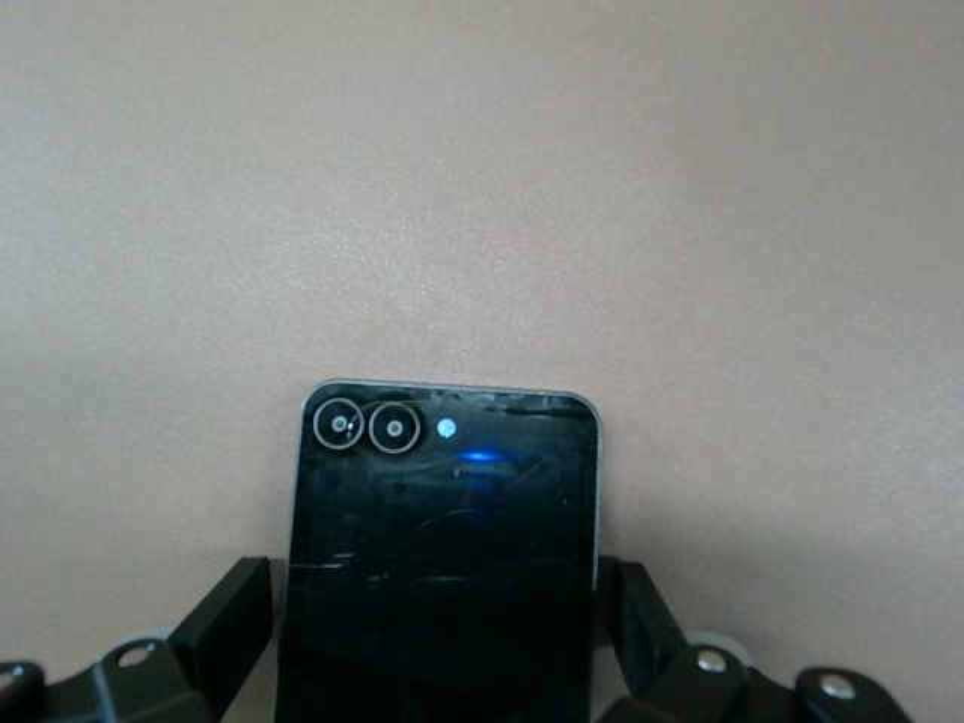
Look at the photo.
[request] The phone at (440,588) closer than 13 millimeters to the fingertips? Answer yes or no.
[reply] No.
